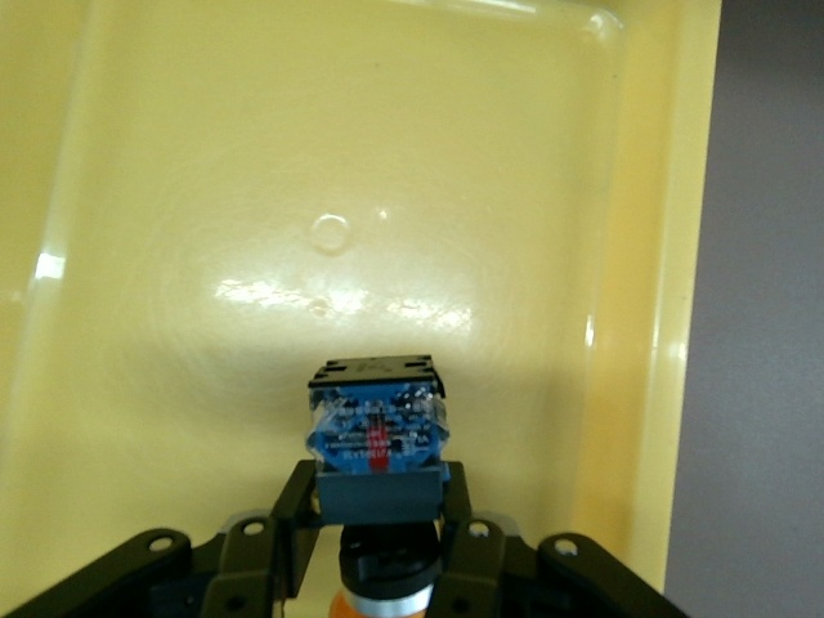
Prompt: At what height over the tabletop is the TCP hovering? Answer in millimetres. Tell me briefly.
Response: The tool tip's height over the tabletop is 30mm.

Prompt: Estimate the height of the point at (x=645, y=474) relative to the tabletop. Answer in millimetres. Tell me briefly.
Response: The point at (x=645, y=474) is 23mm above the tabletop.

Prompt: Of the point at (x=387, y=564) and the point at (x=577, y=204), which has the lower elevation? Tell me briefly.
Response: Of the point at (x=387, y=564) and the point at (x=577, y=204), the point at (x=577, y=204) is lower.

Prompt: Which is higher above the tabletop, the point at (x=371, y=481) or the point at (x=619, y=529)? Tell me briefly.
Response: The one that's higher is the point at (x=371, y=481).

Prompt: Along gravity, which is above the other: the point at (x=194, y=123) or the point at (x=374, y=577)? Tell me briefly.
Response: Of the point at (x=194, y=123) and the point at (x=374, y=577), the point at (x=374, y=577) is higher.

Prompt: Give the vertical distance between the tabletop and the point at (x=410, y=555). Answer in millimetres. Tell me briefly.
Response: Relative to the tabletop, the height of the point at (x=410, y=555) is 58mm.

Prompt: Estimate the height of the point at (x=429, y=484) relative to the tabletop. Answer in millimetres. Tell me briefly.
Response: Measured up from the tabletop, the point at (x=429, y=484) is at 62mm.

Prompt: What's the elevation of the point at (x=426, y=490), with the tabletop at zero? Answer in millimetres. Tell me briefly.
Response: Measured up from the tabletop, the point at (x=426, y=490) is at 62mm.

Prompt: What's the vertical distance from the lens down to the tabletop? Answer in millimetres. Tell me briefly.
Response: The lens's height over the tabletop is 198mm.

